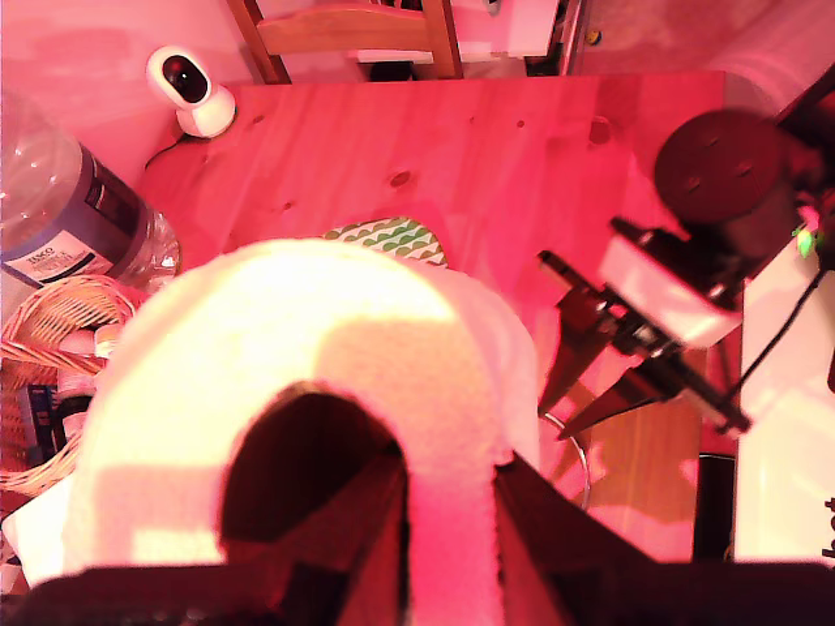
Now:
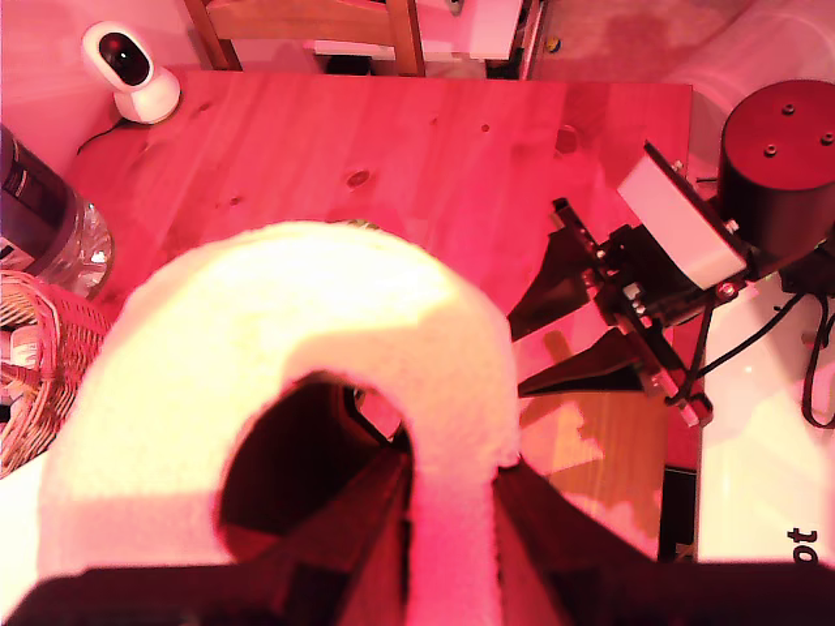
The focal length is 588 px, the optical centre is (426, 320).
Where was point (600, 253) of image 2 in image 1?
moved
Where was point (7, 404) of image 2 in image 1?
[90, 395]
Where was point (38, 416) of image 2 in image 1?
hidden
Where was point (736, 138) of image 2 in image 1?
moved
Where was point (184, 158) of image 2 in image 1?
[241, 168]
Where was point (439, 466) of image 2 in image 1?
moved
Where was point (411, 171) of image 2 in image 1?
[450, 169]
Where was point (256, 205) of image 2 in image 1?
[307, 208]
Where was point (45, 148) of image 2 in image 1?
[117, 164]
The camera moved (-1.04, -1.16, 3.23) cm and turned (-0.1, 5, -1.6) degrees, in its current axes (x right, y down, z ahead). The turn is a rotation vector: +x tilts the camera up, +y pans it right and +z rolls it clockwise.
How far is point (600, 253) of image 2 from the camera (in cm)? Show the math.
Match in image 1: it moved, so can't triangulate
Depth ≈ 35.3 cm
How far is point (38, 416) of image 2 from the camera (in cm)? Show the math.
Match in image 1: hidden, so can't triangulate
Depth ≈ 45.5 cm
